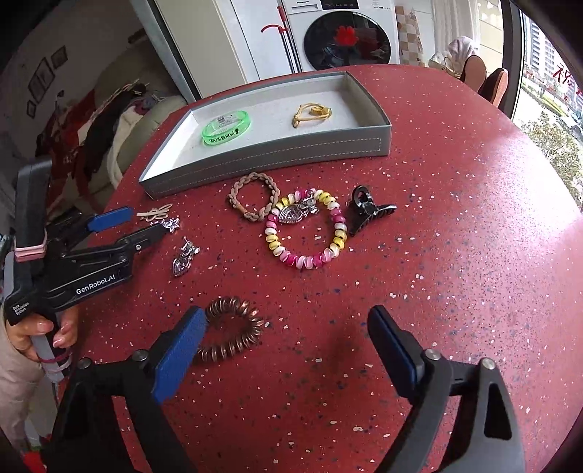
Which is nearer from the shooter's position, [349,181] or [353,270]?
[353,270]

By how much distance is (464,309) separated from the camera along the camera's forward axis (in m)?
0.111

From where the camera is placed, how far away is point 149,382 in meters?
0.054

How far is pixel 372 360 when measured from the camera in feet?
0.376

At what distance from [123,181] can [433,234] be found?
0.483m

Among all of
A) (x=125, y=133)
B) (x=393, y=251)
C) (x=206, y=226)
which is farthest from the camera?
(x=125, y=133)

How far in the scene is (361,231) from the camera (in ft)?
0.528

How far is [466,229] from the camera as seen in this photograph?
13.7 cm

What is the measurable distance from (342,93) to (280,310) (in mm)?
339

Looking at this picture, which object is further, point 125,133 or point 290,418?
point 125,133

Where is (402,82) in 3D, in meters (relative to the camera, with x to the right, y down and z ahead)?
(0.223, -0.315, 0.294)

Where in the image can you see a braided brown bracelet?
(255, 202)

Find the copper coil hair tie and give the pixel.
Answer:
(233, 335)

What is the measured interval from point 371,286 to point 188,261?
0.146 metres

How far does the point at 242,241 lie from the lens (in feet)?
0.600

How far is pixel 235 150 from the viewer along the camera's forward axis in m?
0.196

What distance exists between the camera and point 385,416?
0.307ft

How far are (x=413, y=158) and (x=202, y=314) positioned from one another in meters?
0.229

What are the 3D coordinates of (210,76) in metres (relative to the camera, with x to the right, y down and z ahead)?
(-0.371, -0.851, 0.823)
